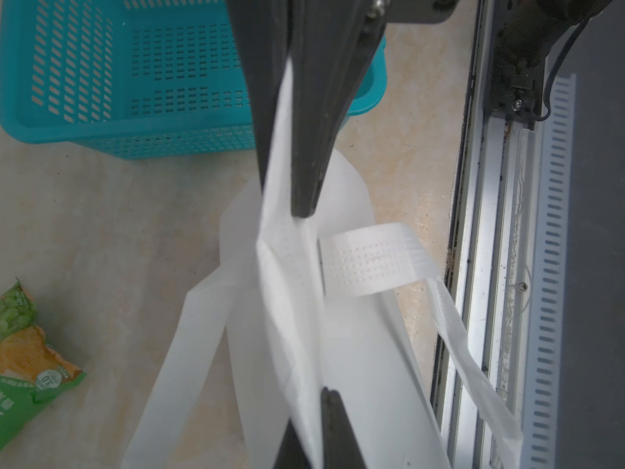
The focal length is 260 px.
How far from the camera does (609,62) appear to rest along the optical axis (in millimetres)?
369

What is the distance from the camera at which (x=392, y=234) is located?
10.6 cm

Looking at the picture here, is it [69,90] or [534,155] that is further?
[534,155]

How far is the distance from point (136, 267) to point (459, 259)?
0.390 meters

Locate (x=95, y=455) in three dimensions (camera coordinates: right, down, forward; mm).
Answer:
(-236, 224, 270)

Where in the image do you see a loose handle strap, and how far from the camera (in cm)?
[372, 264], 10.3 cm

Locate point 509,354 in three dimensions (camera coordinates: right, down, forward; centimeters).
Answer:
(22.7, 13.0, 29.8)

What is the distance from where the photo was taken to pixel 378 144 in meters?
0.349

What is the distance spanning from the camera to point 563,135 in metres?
0.349

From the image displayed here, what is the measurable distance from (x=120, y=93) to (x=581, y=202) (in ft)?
1.972

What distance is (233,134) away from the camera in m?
0.290

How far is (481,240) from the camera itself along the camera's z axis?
12.77 inches

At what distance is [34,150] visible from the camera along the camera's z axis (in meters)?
0.339

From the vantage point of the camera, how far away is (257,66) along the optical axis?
0.215 feet

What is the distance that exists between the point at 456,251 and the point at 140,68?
466 millimetres

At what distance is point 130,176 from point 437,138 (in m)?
0.397

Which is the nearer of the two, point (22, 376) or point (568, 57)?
point (22, 376)

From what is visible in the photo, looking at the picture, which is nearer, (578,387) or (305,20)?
(305,20)
